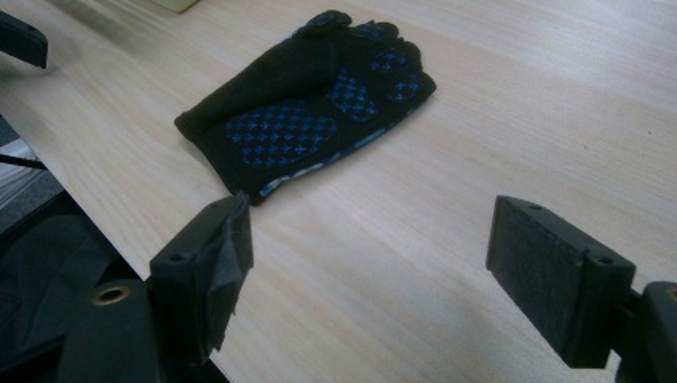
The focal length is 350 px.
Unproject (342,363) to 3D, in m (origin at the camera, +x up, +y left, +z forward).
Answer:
(-0.058, -0.002, 0.117)

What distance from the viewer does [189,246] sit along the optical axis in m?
0.070

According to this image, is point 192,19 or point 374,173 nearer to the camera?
point 374,173

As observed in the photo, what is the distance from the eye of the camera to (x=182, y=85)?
0.670ft

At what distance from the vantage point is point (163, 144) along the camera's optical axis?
7.18 inches

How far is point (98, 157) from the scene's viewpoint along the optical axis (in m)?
0.186

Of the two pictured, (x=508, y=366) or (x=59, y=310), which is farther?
(x=59, y=310)

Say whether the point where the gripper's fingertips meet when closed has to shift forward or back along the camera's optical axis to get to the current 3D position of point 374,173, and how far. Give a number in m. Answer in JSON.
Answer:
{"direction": "forward", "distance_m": 0.040}

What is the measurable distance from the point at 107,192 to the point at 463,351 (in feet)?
0.575

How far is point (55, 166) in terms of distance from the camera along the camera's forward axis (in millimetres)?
188

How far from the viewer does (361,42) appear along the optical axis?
18.4 cm

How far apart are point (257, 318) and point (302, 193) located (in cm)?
5.4

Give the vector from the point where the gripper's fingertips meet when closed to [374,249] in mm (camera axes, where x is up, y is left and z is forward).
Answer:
(-16, -5, 23)

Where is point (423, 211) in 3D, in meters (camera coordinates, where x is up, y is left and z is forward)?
(-0.008, -0.035, 0.140)

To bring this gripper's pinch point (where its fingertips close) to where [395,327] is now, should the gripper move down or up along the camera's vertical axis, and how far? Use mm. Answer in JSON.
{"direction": "down", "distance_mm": 41}

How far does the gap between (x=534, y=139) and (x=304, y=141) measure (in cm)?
10.0

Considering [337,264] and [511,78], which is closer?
[337,264]

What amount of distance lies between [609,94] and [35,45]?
32.2 cm

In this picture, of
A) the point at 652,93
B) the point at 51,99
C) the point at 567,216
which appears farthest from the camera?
the point at 51,99

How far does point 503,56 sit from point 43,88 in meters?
0.282

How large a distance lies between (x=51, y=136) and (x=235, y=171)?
13.2 centimetres

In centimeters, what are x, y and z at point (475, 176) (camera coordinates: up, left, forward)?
(0.6, -5.7, 14.4)

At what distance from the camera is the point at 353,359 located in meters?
0.117

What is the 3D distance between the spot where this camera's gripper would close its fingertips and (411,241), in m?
0.032

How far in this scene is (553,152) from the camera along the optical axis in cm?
14.4

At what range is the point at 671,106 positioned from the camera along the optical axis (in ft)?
0.480

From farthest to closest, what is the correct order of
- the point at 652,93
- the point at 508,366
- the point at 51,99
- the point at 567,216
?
the point at 51,99, the point at 652,93, the point at 567,216, the point at 508,366
